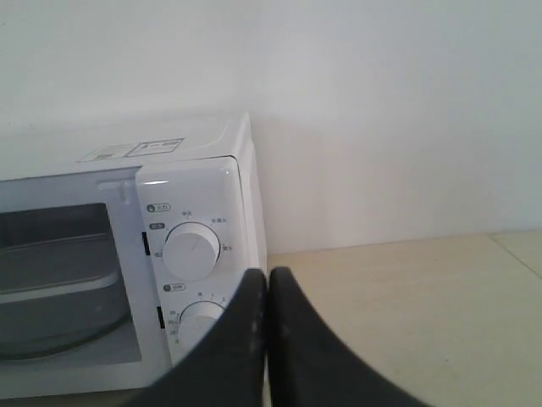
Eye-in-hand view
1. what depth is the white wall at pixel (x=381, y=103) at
Maybe 63.3 centimetres.
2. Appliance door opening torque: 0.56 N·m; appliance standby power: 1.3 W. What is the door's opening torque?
The door's opening torque is 0.56 N·m.
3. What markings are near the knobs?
There are small dark labels and printed characters around the knobs.
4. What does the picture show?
A white appliance with a dark window and two round knobs stands on a light tan surface in front of a plain white wall, with a dark gripper at the bottom.
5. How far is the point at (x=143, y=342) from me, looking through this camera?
It's roughly 41.6 centimetres from the lens.
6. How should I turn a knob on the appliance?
Grip it gently around its round edge and twist it without pulling.
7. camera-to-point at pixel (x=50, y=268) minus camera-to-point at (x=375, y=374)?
Looks like 43.1 centimetres.
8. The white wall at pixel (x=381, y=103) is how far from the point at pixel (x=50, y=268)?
About 50.2 centimetres.
